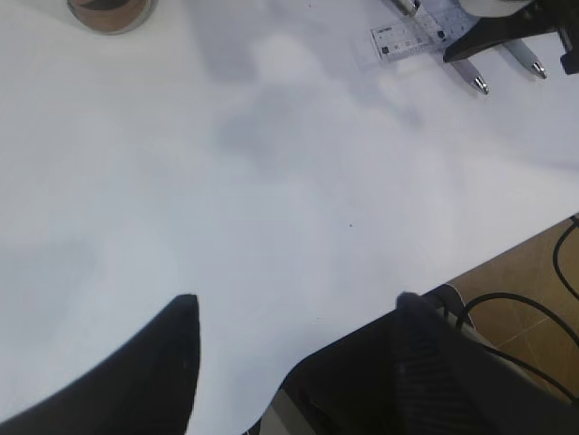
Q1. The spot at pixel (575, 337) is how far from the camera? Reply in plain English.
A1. Estimated at 48 in.

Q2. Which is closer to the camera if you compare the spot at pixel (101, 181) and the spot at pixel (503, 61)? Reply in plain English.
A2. Closer: the spot at pixel (101, 181)

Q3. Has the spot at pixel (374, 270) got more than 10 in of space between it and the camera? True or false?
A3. True

